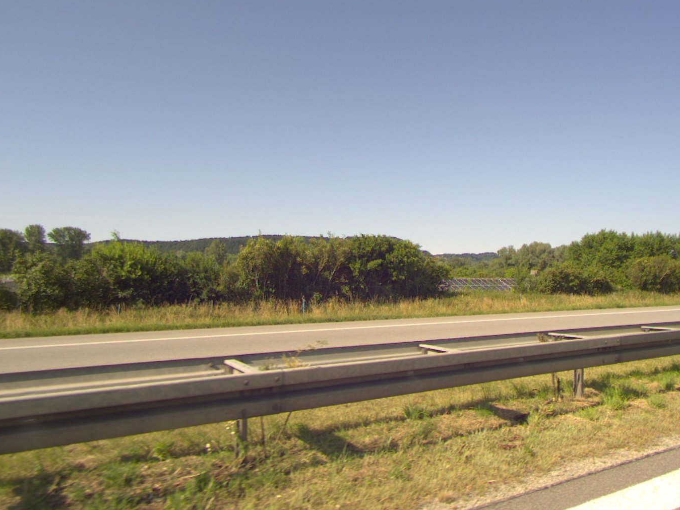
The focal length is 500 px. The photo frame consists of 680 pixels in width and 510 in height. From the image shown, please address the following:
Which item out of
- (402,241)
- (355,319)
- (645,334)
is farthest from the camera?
(402,241)

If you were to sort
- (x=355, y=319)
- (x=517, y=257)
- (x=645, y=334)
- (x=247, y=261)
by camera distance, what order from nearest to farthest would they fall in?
(x=645, y=334)
(x=355, y=319)
(x=247, y=261)
(x=517, y=257)

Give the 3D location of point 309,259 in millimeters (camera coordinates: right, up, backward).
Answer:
(-1762, -253, -28742)

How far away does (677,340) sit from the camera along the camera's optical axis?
610 cm

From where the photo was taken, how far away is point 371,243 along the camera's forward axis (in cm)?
2953

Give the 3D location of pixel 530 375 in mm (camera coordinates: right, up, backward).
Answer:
(2479, -1509, -6434)

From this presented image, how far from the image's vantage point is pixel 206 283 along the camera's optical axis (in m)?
26.1

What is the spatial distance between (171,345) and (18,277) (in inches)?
631

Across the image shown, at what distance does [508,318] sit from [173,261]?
17332mm

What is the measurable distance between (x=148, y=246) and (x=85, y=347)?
16994 millimetres

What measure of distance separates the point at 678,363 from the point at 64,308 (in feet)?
70.6

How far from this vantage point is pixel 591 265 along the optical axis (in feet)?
134

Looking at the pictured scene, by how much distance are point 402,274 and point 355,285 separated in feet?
12.0

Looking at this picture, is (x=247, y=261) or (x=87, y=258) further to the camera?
(x=247, y=261)

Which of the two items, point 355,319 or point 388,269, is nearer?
point 355,319

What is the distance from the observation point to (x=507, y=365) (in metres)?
4.58

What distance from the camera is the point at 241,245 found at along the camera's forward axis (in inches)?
1057

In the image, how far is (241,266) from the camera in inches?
1058

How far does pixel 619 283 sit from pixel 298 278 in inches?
1198

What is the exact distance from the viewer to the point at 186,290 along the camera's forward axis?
2636cm

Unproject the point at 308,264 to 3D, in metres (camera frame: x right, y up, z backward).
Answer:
(-1.78, -0.52, -28.47)

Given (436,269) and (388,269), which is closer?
(388,269)

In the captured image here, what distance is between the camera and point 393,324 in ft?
46.5
